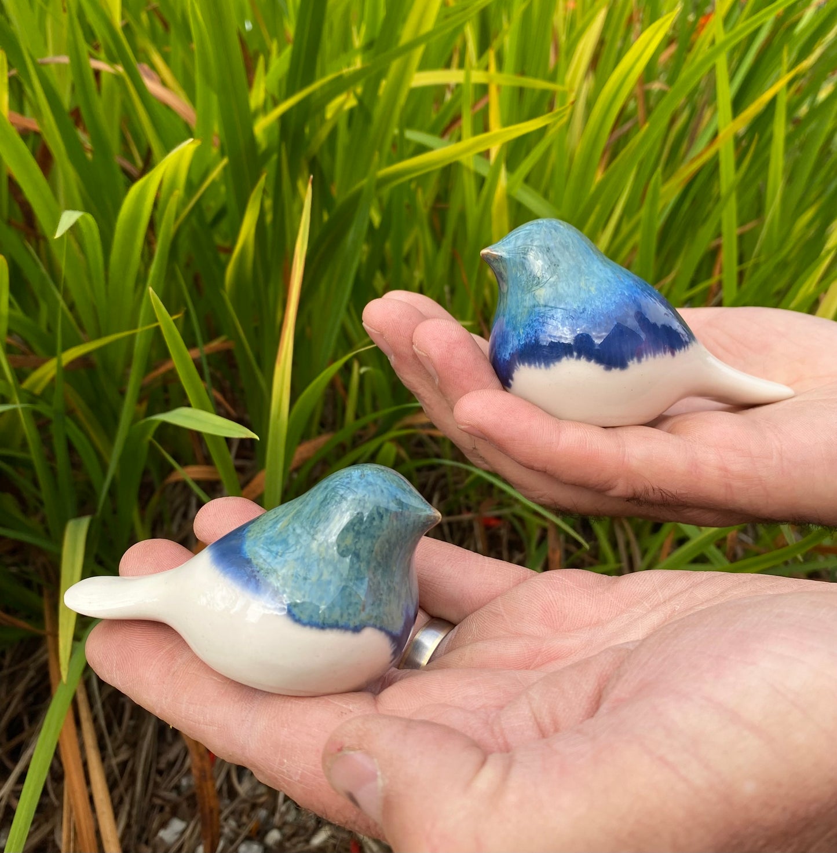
approx. length of the ceramic bird figurine at (292, 588) ... 9 cm
the ceramic bird figurine at (292, 588) width estimate ... 5 cm
d(the ceramic bird figurine at (292, 588), the silver ring at (424, 644)) ... 6 cm
